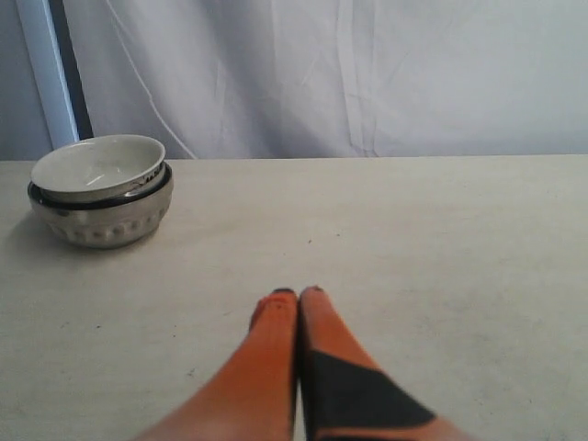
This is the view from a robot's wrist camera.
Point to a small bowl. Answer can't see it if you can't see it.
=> <99, 188>
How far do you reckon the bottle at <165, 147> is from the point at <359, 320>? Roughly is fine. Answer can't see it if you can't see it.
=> can't see it
